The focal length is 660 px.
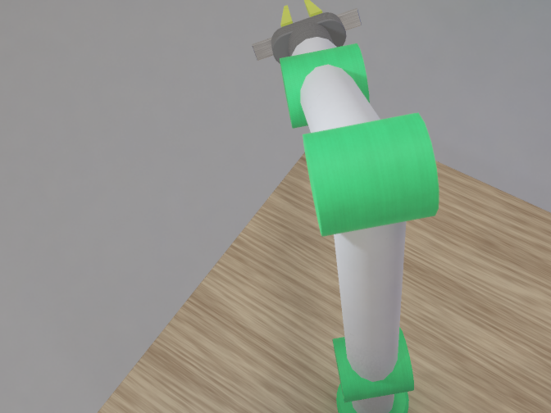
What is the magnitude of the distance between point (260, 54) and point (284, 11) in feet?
0.316

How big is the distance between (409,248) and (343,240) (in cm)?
52.2

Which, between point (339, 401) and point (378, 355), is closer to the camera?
point (378, 355)

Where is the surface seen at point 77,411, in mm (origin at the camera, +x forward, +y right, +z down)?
(1536, -459, 476)

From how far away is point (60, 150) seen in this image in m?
1.963

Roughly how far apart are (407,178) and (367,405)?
43.6 centimetres

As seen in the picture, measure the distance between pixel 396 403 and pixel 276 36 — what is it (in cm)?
46.4

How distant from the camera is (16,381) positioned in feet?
5.229

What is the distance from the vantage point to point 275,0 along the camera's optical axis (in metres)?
2.190

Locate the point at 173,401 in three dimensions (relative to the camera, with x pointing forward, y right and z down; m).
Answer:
(0.890, -0.137, 0.262)

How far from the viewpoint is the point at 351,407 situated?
2.701 feet

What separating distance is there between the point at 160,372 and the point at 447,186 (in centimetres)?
50.4

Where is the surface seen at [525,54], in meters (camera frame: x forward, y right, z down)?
(1.935, 0.727, -0.441)

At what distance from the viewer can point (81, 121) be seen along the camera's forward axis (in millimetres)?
2013

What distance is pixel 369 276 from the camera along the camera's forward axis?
49.4 centimetres

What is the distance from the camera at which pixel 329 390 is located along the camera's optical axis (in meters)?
0.873

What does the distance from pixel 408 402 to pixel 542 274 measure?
0.272m

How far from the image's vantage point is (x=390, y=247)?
0.466 m

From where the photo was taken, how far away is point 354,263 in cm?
48.3
